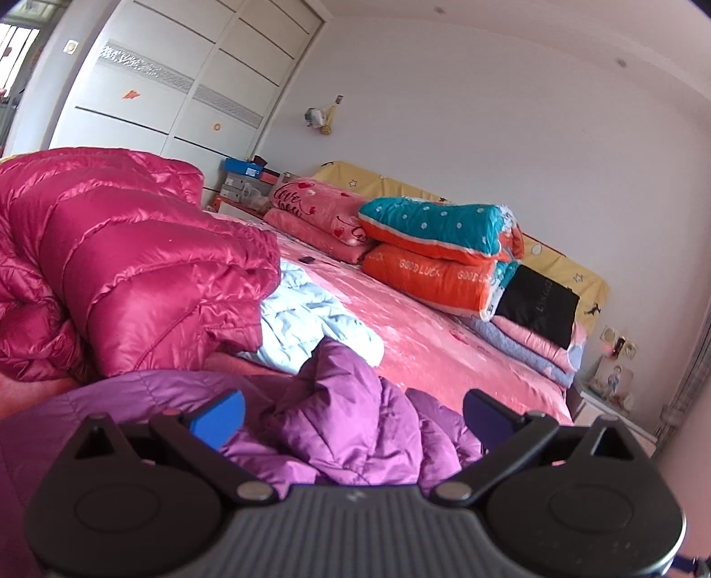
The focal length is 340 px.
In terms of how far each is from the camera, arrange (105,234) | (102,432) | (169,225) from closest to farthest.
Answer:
(102,432) < (105,234) < (169,225)

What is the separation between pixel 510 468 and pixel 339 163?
7.328ft

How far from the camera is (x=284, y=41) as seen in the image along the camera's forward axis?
2.123 m

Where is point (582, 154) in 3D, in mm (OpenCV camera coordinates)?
(1272, -781, 1468)

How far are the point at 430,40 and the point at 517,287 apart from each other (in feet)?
6.100

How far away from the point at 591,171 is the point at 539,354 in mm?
1119

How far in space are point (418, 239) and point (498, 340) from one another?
516 millimetres

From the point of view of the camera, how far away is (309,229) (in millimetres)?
1592

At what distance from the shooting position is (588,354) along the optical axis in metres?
1.435

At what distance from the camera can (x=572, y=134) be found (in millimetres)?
1491

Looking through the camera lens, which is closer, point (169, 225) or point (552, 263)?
point (169, 225)

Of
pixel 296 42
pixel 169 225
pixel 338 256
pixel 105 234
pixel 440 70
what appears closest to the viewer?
pixel 105 234

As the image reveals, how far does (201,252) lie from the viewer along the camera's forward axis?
0.273 m

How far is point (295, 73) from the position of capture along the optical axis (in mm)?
2367

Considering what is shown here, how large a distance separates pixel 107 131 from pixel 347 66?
173.6 centimetres

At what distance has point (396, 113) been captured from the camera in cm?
198.3

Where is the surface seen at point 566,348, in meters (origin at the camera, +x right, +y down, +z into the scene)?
(0.852, 0.223, 1.149)

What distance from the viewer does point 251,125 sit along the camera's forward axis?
92.32 inches

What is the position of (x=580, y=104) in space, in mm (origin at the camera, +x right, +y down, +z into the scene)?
(1334, -1134, 1450)

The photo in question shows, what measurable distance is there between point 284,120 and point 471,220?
190.7 cm

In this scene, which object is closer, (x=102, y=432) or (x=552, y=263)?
(x=102, y=432)

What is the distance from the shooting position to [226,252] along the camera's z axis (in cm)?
32.3

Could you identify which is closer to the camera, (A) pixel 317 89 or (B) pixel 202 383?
(B) pixel 202 383
